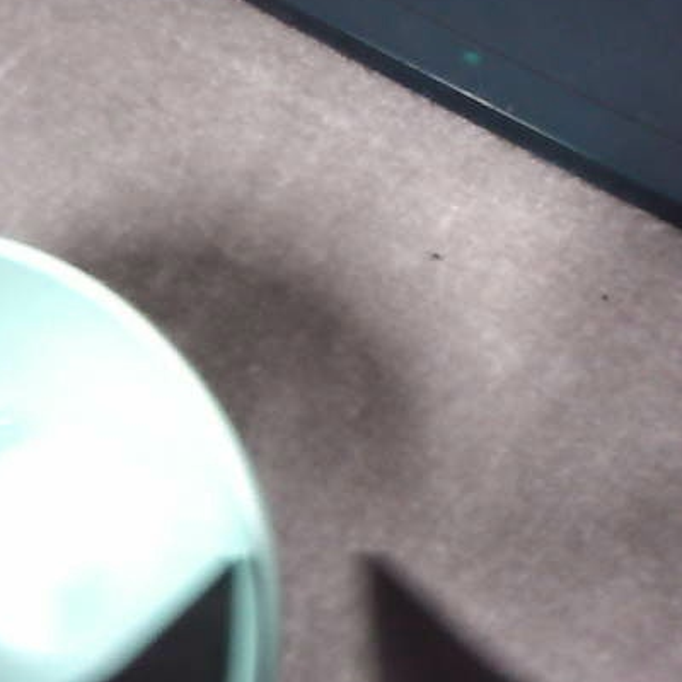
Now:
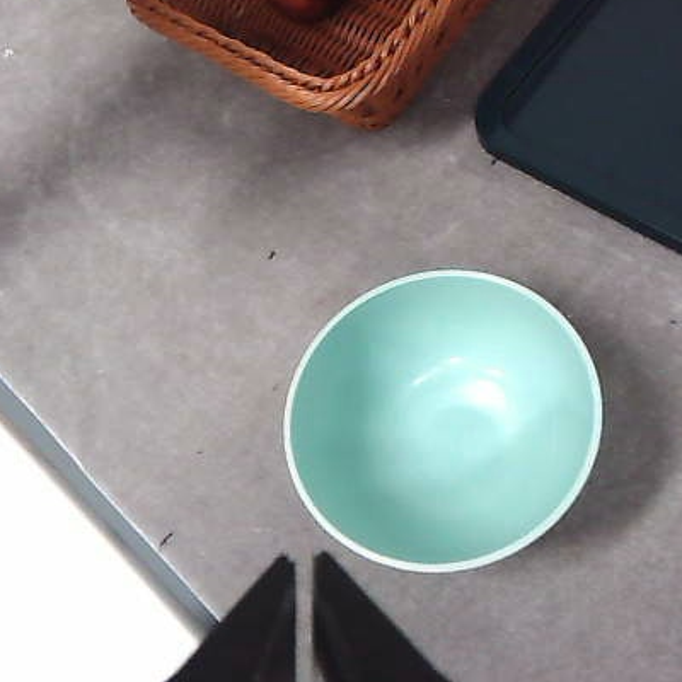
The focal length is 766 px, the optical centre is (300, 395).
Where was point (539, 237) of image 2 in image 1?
[171, 85]
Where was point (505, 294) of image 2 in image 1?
[41, 272]
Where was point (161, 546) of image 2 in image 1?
out of view
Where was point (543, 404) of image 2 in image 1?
[194, 484]
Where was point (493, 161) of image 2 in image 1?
out of view
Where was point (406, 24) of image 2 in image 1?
out of view
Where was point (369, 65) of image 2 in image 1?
out of view
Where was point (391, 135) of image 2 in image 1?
out of view
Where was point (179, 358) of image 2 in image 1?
out of view
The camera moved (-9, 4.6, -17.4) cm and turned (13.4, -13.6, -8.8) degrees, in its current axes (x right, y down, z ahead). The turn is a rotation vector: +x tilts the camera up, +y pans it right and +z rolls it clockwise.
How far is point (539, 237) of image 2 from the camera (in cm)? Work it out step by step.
Same point in image 1: (171, 85)
Lens distortion: small
Corrected for the turn = (171, 85) rotated by (-13.4, 13.6, 8.8) degrees = (389, 279)
Parallax in x = 389 - 539 = -150 px
Pixels from centre = 389 - 300 = 89 px
Depth = (focal length · move right - pixels from centre · move ahead) / parallax = (766 · (-9) - 89 · (-17.4)) / (-150) = (-6894 - (-1548.6)) / (-150) = -5345.4 / (-150) = 35.6 cm
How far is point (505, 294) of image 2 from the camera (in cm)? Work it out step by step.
Same point in image 1: (41, 272)
Lens distortion: small
Corrected for the turn = (41, 272) rotated by (-13.4, 13.6, 8.8) degrees = (241, 432)
Parallax in x = 241 - 505 = -264 px
Pixels from centre = 241 - 300 = -59 px
Depth = (focal length · move right - pixels from centre · move ahead) / parallax = (766 · (-9) - (-59) · (-17.4)) / (-264) = (-6894 - 1026.6) / (-264) = -7920.6 / (-264) = 30.0 cm
